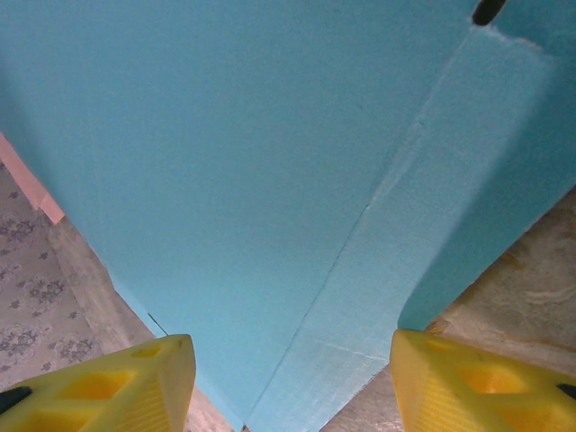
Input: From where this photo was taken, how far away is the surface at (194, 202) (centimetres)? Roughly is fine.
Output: The surface at (194, 202) sits about 14 cm away.
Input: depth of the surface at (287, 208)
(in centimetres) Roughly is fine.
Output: Its depth is about 10 cm.
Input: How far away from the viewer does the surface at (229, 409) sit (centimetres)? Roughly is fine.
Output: The surface at (229, 409) sits about 22 cm away.
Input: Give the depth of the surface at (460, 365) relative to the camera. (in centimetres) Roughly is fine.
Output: It's 7 cm away.
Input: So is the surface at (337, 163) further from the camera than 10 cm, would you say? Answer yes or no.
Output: No.
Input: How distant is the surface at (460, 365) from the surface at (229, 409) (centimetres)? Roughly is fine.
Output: It's about 19 cm.
